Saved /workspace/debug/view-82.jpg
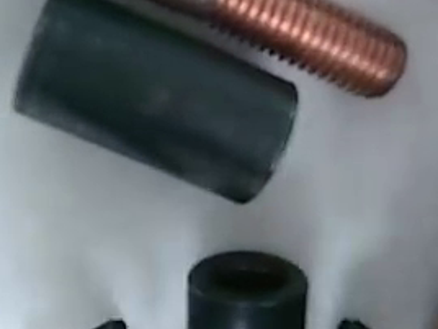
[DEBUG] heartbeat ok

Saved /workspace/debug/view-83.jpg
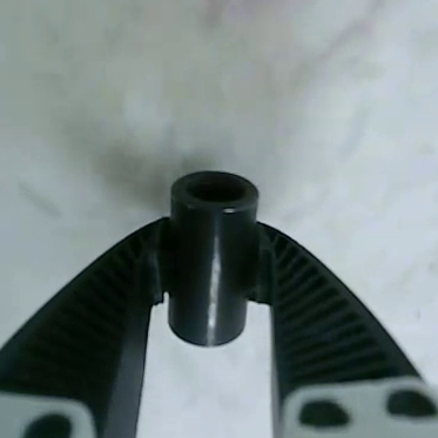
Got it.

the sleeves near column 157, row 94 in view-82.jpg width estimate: 0.021 m
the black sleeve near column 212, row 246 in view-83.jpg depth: 0.115 m
